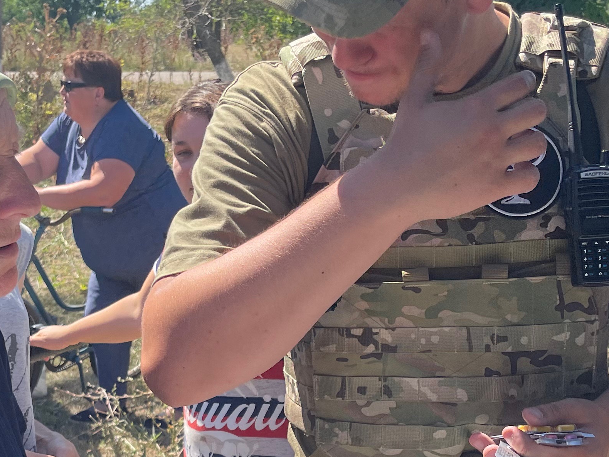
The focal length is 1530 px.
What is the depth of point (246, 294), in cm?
150.5
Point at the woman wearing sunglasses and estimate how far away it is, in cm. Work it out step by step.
Pixel: (107, 182)
Opposite edges: (91, 52), (123, 388)
Size in the image = sqrt((123 - 91)**2 + (388 - 52)**2) = 338 px
Actual size ~ 102.7 cm
Distance from the camera = focal length * actual size / size in the image = 1530 * 102.7 / 338 = 464.9 cm
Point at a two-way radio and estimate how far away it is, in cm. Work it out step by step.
Pixel: (590, 198)
Opposite edges: (559, 5), (603, 285)
Size in the image = sqrt((603 - 559)**2 + (285 - 5)**2) = 283 px
Actual size ~ 29.6 cm
Distance from the camera = focal length * actual size / size in the image = 1530 * 29.6 / 283 = 160.0 cm
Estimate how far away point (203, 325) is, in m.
1.533
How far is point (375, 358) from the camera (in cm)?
169.7
